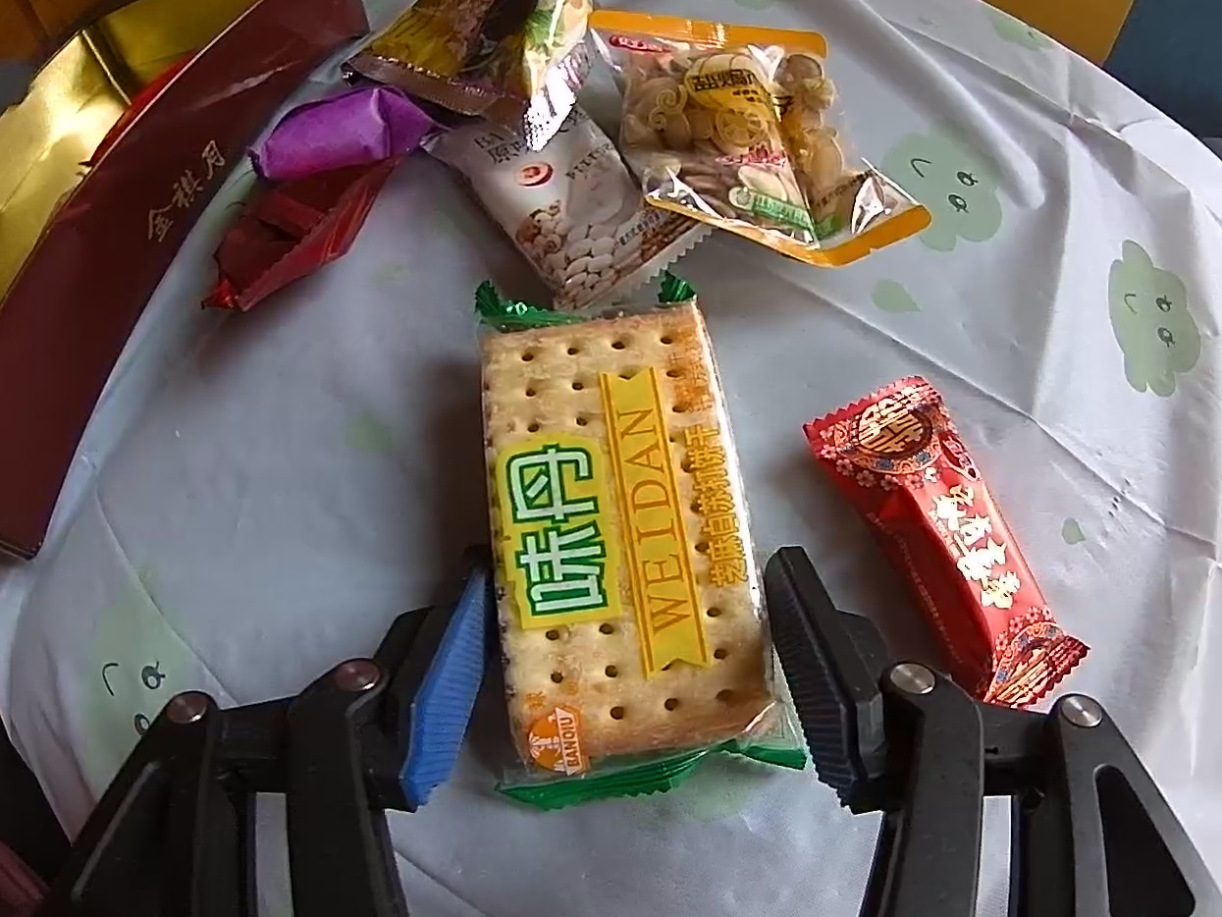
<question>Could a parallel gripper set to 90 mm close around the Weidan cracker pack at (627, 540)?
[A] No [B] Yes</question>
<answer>[B]</answer>
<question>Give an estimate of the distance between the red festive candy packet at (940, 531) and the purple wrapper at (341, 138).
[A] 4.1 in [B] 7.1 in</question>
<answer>[B]</answer>
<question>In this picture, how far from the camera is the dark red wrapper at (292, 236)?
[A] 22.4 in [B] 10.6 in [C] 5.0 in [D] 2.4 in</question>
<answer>[C]</answer>
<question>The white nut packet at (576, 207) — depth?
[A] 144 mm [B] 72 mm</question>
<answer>[A]</answer>
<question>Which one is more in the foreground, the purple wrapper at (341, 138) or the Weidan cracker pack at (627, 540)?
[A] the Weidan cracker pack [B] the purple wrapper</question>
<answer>[A]</answer>
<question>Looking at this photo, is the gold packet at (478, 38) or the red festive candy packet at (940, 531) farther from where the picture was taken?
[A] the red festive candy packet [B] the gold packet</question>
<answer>[B]</answer>
